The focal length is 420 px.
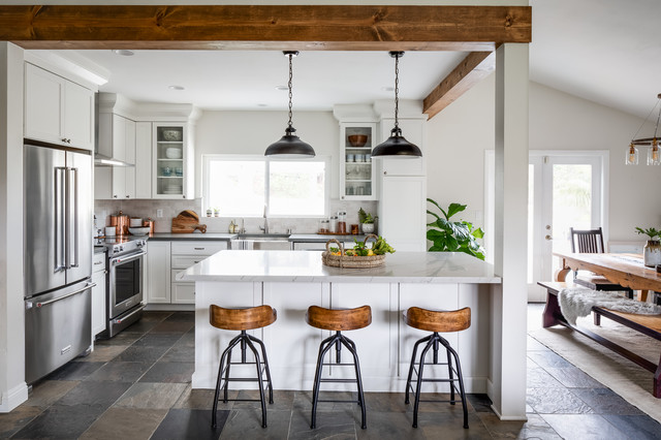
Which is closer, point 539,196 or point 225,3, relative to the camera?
point 225,3

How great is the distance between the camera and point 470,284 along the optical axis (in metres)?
3.02

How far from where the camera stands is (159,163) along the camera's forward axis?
5473mm

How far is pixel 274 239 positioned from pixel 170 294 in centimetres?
144

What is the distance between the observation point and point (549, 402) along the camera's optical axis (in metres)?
2.87

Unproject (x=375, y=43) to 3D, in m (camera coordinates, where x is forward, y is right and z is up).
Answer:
(2.71, 0.29, 1.15)

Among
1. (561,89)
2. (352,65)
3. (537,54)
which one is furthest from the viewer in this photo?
(561,89)

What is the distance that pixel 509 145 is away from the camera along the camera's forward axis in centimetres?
264

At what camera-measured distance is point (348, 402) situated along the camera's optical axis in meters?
2.82

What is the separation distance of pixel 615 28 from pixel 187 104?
4665 millimetres

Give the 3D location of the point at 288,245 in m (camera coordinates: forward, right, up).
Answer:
(5.28, -0.53, -0.32)

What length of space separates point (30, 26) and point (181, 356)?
2716 mm

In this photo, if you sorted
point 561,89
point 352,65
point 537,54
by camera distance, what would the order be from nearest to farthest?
point 352,65
point 537,54
point 561,89

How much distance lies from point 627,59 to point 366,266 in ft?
11.3

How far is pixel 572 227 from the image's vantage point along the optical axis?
546 cm

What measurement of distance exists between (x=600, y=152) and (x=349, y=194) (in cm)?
342

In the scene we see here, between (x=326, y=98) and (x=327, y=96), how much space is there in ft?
0.32

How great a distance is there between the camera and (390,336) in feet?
9.93

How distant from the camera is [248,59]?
148 inches

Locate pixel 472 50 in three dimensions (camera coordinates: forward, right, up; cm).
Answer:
(285, 97, 116)

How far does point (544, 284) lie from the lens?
15.2 ft

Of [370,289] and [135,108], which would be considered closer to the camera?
[370,289]

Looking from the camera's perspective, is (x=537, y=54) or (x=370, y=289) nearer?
(x=370, y=289)
